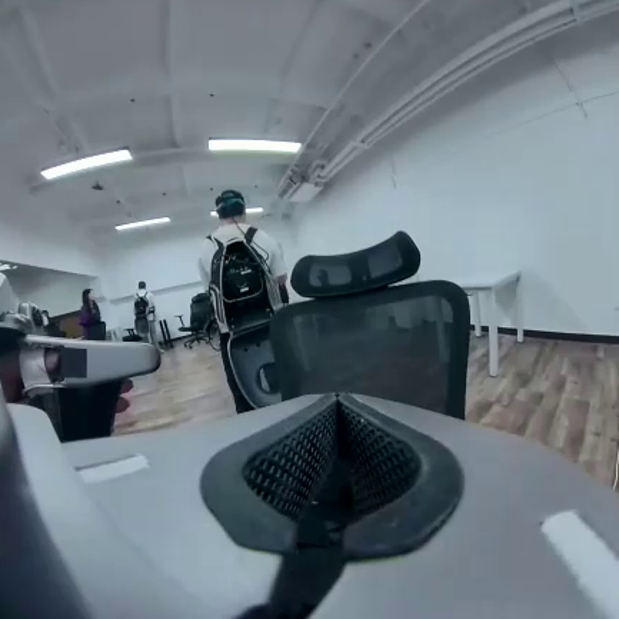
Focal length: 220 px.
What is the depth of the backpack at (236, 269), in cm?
114.8
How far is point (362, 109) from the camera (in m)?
2.894
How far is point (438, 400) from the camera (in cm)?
42.3
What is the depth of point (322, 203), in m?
4.728
